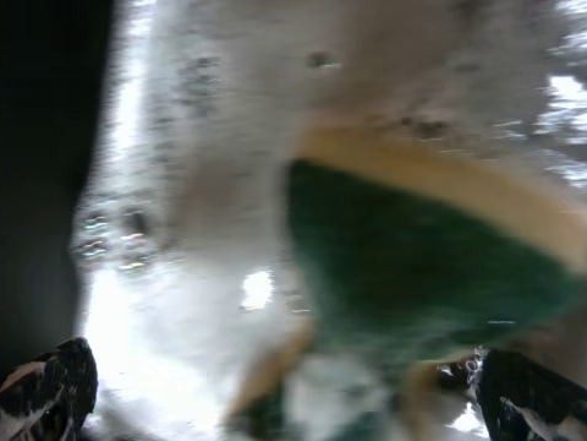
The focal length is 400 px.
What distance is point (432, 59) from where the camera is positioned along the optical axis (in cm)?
7.5

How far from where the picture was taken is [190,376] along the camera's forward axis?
128 millimetres

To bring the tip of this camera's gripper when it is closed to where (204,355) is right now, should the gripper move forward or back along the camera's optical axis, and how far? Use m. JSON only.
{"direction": "forward", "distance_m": 0.027}

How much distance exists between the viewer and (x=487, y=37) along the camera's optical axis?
7.0 centimetres

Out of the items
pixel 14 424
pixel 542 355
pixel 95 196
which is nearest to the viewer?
pixel 14 424

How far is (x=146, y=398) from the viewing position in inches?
5.51

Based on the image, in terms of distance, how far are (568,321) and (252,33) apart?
8.9 cm

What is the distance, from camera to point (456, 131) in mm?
78

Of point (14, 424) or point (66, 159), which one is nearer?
point (14, 424)

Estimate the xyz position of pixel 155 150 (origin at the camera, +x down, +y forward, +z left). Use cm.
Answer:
(-1.8, 9.9, 3.5)

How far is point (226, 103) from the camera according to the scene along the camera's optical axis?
0.292 feet

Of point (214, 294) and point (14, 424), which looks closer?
point (14, 424)

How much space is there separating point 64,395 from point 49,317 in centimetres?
5.8

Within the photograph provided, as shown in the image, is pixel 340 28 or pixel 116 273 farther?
pixel 116 273

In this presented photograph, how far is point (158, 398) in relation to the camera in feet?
0.452

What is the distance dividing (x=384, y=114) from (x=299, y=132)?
0.060 feet

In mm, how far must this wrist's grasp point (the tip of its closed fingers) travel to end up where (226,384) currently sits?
38

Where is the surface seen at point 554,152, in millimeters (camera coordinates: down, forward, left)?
(-12, 73, -48)

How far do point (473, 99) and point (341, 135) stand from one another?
0.026 meters

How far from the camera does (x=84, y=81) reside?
98 mm

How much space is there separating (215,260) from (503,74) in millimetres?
78

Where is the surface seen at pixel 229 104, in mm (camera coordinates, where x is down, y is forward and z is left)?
(-26, 89, 14)

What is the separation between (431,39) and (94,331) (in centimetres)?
13.1

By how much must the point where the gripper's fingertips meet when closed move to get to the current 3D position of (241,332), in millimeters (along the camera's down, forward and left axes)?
(-2, 18, 12)

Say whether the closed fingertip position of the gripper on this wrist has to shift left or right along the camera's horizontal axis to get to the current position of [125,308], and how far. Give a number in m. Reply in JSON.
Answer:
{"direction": "left", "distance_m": 0.050}

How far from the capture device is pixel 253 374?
11.7 cm

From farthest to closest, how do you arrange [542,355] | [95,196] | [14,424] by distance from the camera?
[95,196] > [542,355] > [14,424]
